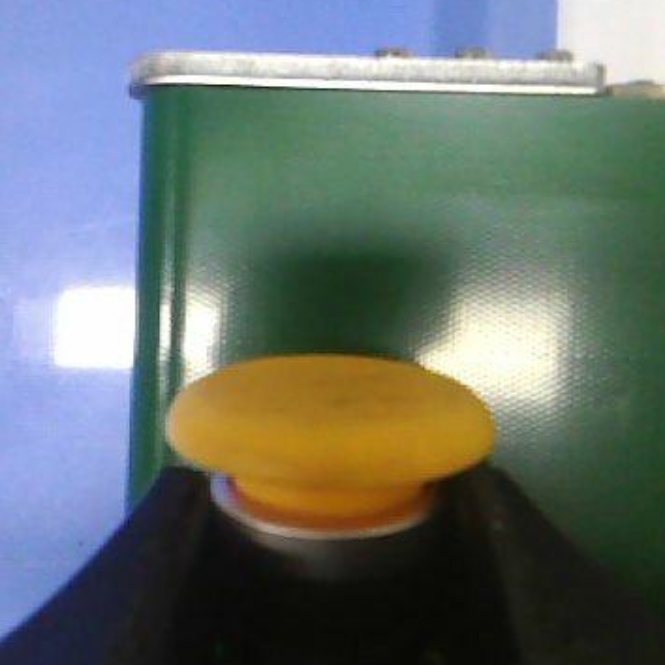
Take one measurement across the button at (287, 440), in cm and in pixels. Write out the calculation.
Real size ~ 4.1 cm
Edge pixels: (168, 440), (494, 440)
Size in pixels = 494 - 168 = 326 px
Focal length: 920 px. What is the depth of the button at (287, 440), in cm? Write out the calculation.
Distance = focal length * real size / size in pixels = 920 * 4.1 / 326 = 11.6 cm
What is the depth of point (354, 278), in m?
0.149
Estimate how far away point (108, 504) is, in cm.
21.6
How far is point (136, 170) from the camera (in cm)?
21.7
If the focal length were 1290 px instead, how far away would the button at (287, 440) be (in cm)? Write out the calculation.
Distance = focal length * real size / size in pixels = 1290 * 4.1 / 326 = 16.2 cm
